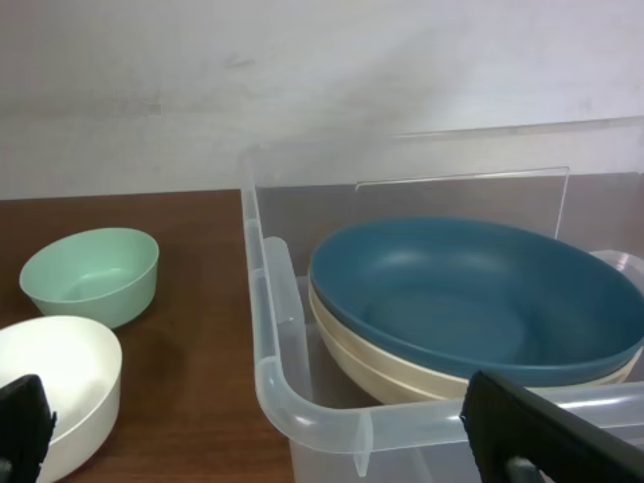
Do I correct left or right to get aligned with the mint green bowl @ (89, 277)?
Left.
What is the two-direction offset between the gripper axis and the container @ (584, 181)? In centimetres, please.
Right by 28.8 cm, down by 4.9 cm.
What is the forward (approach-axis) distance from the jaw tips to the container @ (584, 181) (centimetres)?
Roughly 30.1 cm.
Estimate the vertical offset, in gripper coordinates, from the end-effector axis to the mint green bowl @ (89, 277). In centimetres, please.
Down by 14.9 cm.
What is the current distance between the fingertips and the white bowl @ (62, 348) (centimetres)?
Roughly 26.7 cm.
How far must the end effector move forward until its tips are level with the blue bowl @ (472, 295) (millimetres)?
Roughly 226 mm.
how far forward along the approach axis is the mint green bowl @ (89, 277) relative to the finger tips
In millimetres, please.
Roughly 303 mm.
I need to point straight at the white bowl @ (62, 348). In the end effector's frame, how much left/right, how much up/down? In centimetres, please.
Left by 14.5 cm, down by 13.5 cm.
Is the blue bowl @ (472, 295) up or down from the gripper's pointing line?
Down.
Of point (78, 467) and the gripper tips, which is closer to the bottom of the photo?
Point (78, 467).
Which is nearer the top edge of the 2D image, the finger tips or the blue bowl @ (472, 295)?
The blue bowl @ (472, 295).
